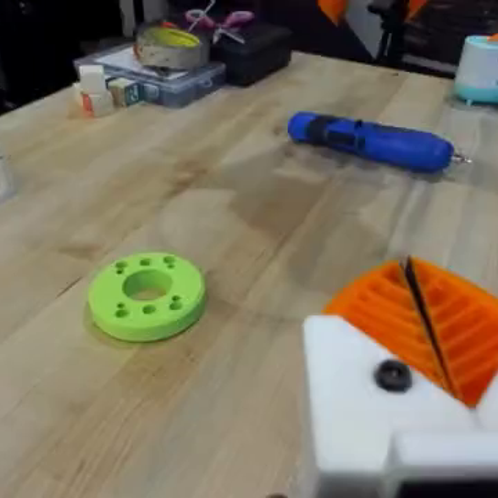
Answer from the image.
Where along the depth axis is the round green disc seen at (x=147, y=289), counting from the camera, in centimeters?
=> 41.0 cm.
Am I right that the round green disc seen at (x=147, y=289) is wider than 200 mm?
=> Nope.
